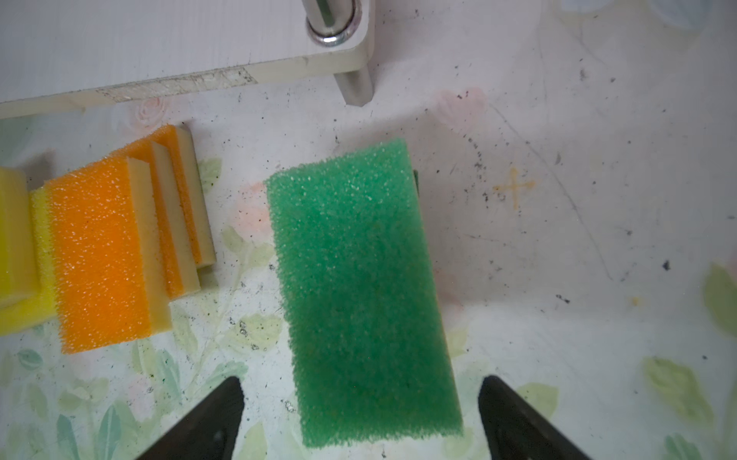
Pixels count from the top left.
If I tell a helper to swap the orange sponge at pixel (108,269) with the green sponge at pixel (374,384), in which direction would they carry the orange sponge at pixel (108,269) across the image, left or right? Right.
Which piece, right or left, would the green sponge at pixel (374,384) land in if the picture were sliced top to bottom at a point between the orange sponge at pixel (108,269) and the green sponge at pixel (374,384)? Right.
